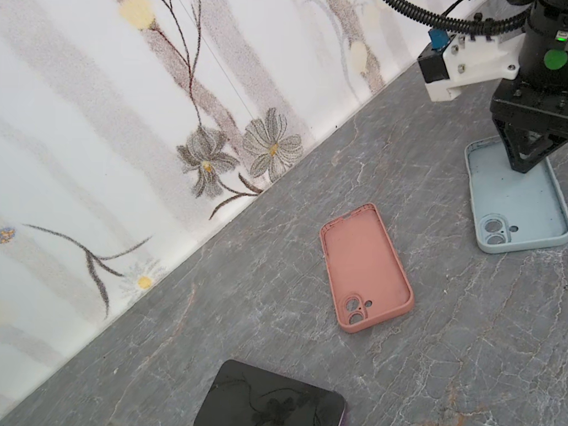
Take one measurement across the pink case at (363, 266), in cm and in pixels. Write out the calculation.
Physical size ≈ 7.5 cm
Edge pixels: (329, 281), (396, 254)
Size in the image = √((396 - 329)² + (281 - 254)²) = 72 px
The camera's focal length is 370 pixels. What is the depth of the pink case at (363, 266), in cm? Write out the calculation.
Depth = focal length × physical size / size in the image = 370 × 7.5 / 72 = 38.5 cm
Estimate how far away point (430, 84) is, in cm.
36.5
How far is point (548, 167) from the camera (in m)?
0.359
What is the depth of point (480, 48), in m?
0.322
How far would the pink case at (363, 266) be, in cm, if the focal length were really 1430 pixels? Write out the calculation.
Depth = focal length × physical size / size in the image = 1430 × 7.5 / 72 = 149.0 cm
